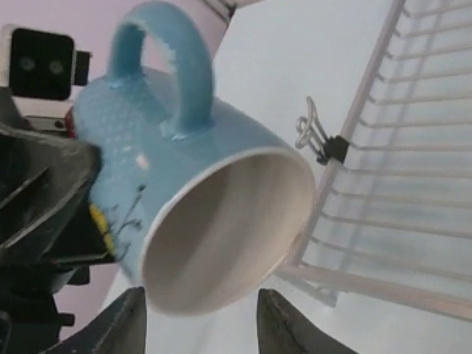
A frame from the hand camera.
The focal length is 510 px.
Operator: To put the rack seen at (468, 207) where the pale blue cup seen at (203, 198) is, should it go right or left in the photo?
Robot: Left
Operator: would the pale blue cup travel farther from the camera or closer to it on its way to the rack seen at (468, 207)?
Robot: Farther
Operator: Is the pale blue cup wider than what fits between fingers that open to 10 centimetres? Write 1 for yes and 0 for no.
Robot: 0
